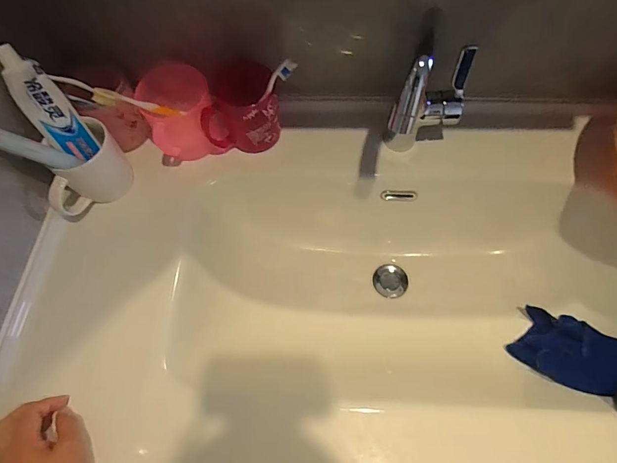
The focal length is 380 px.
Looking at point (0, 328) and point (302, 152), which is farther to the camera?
point (302, 152)

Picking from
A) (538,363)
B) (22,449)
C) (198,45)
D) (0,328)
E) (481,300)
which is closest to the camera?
(22,449)

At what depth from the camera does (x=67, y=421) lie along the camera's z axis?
0.396m

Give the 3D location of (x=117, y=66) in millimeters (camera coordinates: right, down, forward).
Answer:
(-266, -230, 534)

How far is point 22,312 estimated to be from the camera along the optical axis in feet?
1.555

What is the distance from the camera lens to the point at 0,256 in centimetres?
45.6

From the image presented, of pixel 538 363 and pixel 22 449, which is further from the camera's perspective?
pixel 538 363

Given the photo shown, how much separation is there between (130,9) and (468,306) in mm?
666

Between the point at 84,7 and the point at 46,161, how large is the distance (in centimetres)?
20.8

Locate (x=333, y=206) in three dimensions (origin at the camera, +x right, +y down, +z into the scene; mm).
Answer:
(41, -41, 629)

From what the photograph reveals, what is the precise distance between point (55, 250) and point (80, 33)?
0.284m

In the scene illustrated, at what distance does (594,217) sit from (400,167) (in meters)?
0.292

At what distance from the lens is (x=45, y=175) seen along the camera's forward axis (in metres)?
0.509

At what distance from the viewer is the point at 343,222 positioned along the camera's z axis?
2.111 feet

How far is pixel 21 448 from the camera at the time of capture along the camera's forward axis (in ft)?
1.195

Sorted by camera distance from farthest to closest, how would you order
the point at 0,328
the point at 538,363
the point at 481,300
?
the point at 481,300 > the point at 538,363 > the point at 0,328

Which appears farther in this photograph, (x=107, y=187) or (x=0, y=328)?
(x=107, y=187)

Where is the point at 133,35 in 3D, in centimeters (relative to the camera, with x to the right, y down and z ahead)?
(-24.3, -27.0, 53.0)

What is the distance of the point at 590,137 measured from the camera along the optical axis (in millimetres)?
574

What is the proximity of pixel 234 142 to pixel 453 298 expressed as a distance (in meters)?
0.436

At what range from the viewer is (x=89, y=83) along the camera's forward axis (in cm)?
52.1

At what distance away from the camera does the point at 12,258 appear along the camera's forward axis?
1.547 feet

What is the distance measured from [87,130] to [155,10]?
190mm
